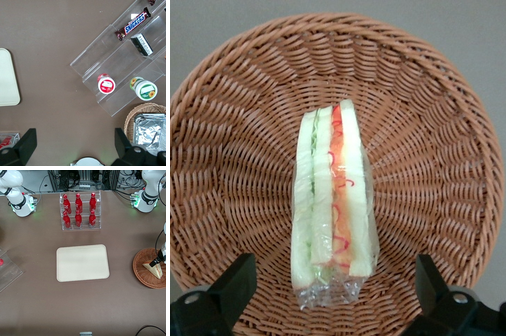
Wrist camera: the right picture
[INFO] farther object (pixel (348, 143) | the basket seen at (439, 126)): The basket seen at (439, 126).
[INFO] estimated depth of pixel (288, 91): 0.258 m.
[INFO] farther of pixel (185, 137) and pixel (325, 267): Pixel (185, 137).
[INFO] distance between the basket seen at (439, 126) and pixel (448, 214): 0.085 m.
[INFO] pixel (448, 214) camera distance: 0.253 m.
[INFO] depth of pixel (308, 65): 0.244 m.
